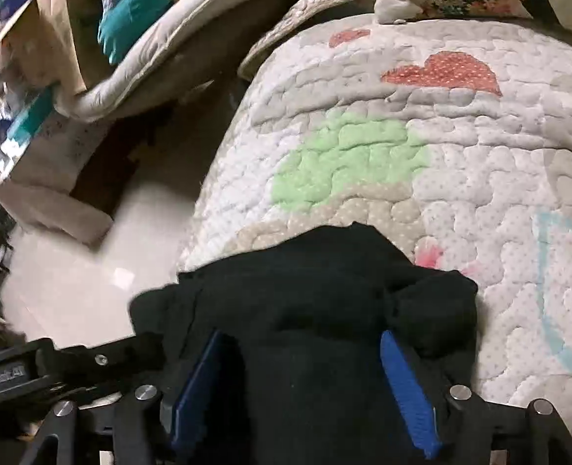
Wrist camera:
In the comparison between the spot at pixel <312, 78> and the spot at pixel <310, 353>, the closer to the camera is the spot at pixel <310, 353>.
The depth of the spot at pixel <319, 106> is 22.1 cm.
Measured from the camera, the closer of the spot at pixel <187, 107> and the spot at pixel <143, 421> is the spot at pixel <143, 421>.
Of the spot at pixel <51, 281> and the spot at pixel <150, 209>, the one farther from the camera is the spot at pixel <51, 281>.
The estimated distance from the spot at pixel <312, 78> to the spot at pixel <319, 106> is 4.6 cm.
